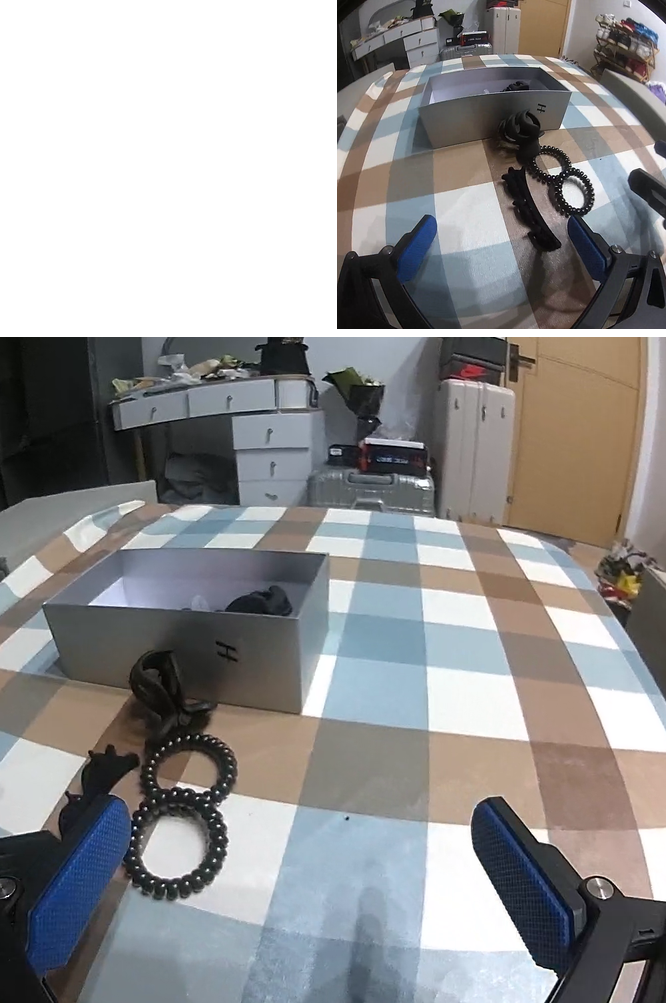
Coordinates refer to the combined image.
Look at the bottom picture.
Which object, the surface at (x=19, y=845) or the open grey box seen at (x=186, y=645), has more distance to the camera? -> The open grey box seen at (x=186, y=645)
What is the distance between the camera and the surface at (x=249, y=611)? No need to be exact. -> 267 mm
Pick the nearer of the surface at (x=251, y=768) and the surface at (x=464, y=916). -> The surface at (x=464, y=916)
